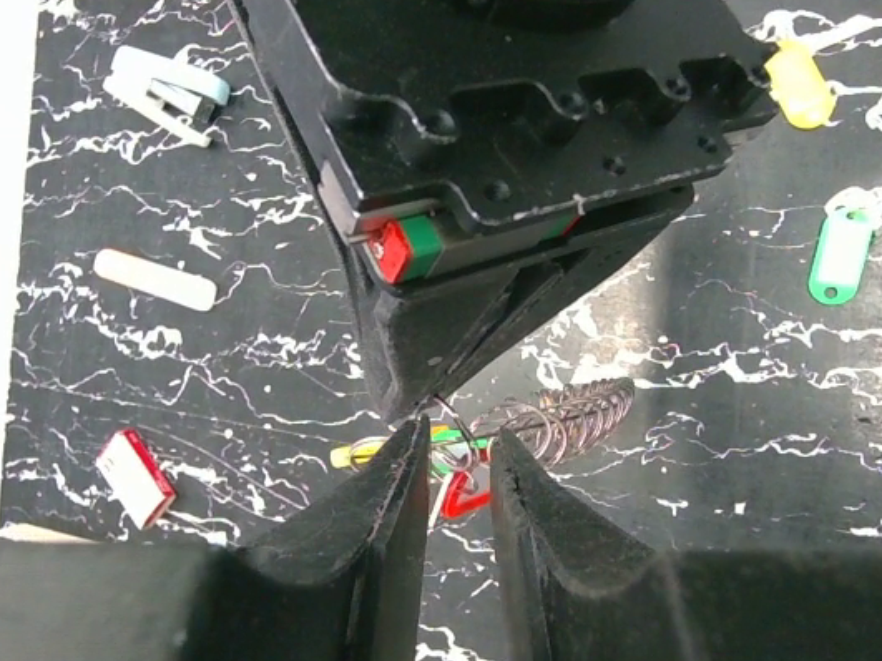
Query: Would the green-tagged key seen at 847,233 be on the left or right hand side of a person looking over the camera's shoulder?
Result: right
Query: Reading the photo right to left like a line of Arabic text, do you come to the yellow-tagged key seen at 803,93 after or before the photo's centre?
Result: before
